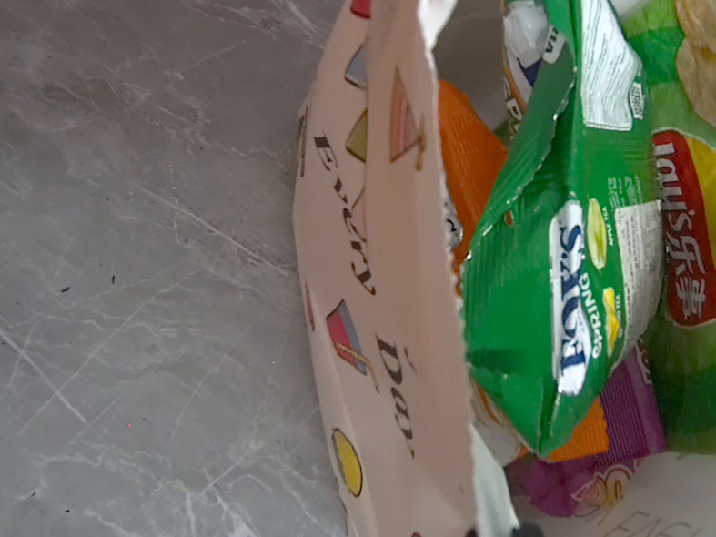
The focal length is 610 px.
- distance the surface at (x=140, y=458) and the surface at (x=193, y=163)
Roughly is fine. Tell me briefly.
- Roughly 139mm.
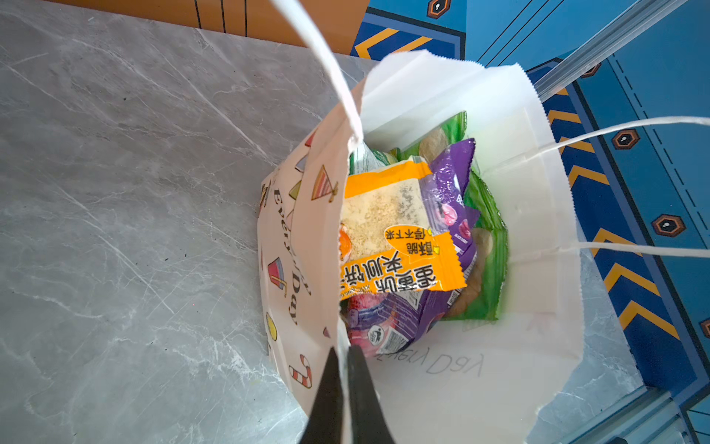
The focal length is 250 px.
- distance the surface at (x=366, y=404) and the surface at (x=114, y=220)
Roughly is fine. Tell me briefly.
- Roughly 364mm.
